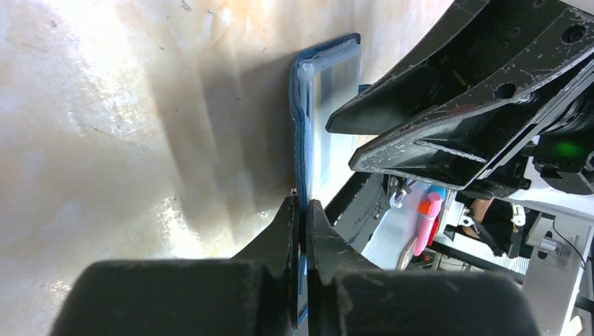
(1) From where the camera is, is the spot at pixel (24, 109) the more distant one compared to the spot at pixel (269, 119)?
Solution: No.
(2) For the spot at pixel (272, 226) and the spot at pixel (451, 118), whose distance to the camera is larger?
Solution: spot at pixel (451, 118)
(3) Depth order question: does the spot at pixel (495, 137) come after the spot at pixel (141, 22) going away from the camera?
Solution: Yes.
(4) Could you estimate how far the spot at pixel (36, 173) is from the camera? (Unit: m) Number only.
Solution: 0.085
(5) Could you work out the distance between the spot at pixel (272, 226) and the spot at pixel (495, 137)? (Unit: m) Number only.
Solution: 0.138
